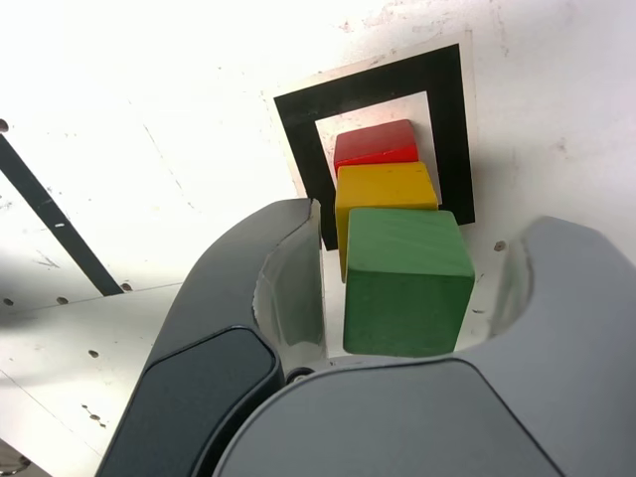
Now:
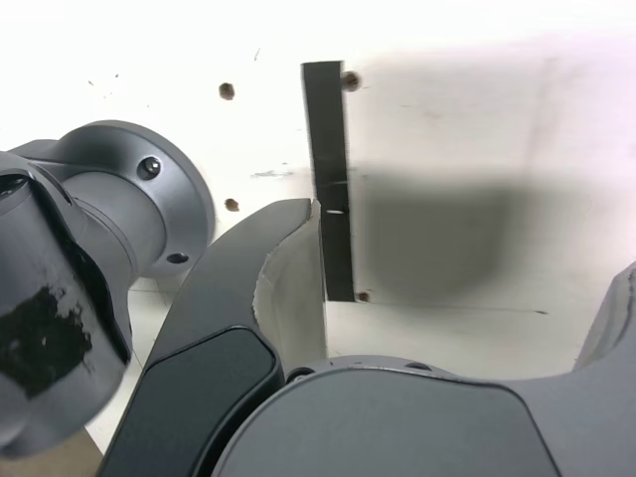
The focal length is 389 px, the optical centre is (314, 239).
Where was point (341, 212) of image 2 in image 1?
[64, 224]
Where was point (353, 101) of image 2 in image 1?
[12, 139]
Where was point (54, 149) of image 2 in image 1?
out of view
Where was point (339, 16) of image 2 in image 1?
out of view
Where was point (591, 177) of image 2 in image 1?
[210, 152]
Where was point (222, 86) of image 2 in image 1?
out of view
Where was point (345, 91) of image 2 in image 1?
[2, 133]
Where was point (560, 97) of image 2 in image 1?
[143, 99]
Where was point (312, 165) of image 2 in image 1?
[20, 193]
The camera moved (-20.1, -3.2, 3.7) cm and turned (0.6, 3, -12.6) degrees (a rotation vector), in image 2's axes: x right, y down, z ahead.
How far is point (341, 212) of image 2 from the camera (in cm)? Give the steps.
Match in image 1: (64, 224)
Lens distortion: small
Corrected for the turn = (64, 224) rotated by (-0.6, -3, 12.6) degrees = (44, 169)
Parallax in x = 44 − 341 = -297 px
Pixels from centre = 44 − 314 = -270 px
Depth = (focal length × move right − pixels from centre × move ahead) / parallax = (389 × (-20.1) − (-270) × 3.7) / (-297) = (-7818.9 − (-999)) / (-297) = -6819.9 / (-297) = 23.0 cm
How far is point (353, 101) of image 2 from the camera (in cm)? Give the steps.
Match in image 1: (12, 139)
Lens distortion: small
Corrected for the turn = (12, 139) rotated by (-0.6, -3, 12.6) degrees = (10, 71)
Parallax in x = 10 − 353 = -343 px
Pixels from centre = 10 − 314 = -304 px
Depth = (focal length × move right − pixels from centre × move ahead) / parallax = (389 × (-20.1) − (-304) × 3.7) / (-343) = (-7818.9 − (-1124.8)) / (-343) = -6694.1 / (-343) = 19.5 cm
